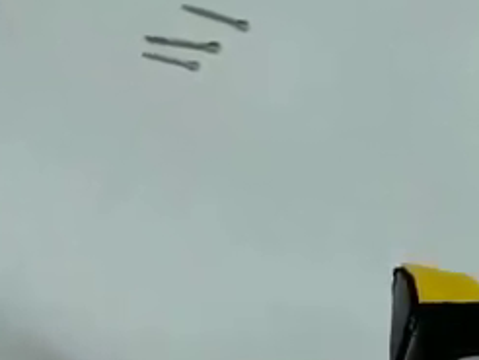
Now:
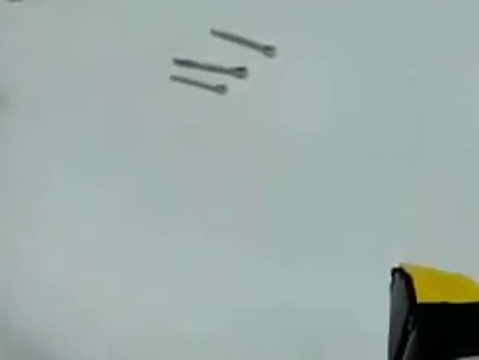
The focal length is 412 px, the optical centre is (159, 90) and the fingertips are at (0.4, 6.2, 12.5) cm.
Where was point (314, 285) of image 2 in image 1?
[298, 271]
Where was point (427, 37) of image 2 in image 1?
[404, 12]
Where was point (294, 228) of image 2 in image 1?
[274, 210]
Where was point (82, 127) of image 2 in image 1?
[57, 107]
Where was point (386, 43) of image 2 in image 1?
[362, 18]
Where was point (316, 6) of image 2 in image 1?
out of view
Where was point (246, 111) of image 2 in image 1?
[220, 89]
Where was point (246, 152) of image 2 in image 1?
[221, 130]
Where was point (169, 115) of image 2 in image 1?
[144, 95]
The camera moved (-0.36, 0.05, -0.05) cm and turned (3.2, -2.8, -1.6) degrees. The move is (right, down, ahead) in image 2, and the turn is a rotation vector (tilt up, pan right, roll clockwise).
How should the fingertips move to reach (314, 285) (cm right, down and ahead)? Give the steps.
Same point in image 1: (298, 271)
Lens distortion: too large to triangulate
Depth ≈ 16.5 cm
Right of the camera ≈ 7.1 cm
Down from the camera ≈ 9.0 cm
From the fingertips = (right, down, depth) − fingertips = (7.1, 9.0, 16.5) − (0.4, 6.2, 12.5) = (6.7, 2.8, 4.0) cm
Would closing now pinch that exact spot? no
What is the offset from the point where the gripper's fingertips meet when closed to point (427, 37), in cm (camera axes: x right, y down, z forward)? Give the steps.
Same point in image 1: (404, 12)
Lens distortion: too large to triangulate
Depth ≈ 26.1 cm
Right of the camera ≈ 20.2 cm
Down from the camera ≈ -3.9 cm
From the fingertips = (right, down, depth) − fingertips = (20.2, -3.9, 26.1) − (0.4, 6.2, 12.5) = (19.8, -10.1, 13.6) cm
Would closing now pinch that exact spot? no
